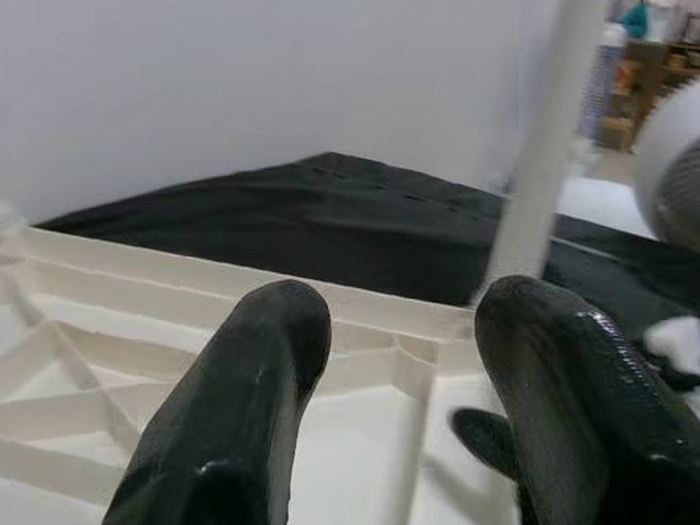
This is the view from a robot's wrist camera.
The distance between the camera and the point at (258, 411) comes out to 6.2 centimetres.
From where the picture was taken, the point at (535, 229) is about 37.3 centimetres away.
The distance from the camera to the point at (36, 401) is 31.9 centimetres.
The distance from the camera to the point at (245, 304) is 8.7 centimetres.
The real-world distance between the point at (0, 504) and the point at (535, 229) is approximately 35.2 centimetres.
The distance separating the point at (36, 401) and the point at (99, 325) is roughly 7.5 centimetres.
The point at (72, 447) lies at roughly 30.8 centimetres from the camera.
